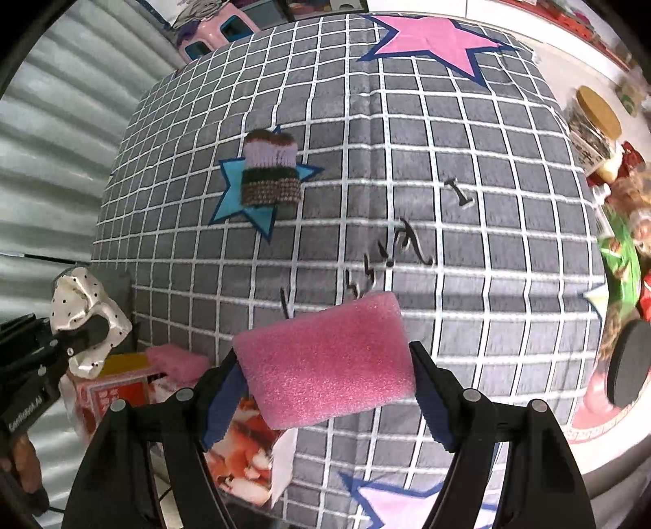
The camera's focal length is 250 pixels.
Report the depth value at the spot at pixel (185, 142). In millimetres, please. 286 millimetres
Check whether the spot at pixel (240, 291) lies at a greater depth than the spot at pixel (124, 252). no
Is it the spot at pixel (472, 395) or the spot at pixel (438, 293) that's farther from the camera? the spot at pixel (438, 293)
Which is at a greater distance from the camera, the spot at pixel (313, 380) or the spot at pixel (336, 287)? the spot at pixel (336, 287)
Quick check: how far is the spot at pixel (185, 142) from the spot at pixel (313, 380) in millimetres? 368 millimetres
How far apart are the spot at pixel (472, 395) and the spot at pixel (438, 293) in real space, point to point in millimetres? 129 millimetres
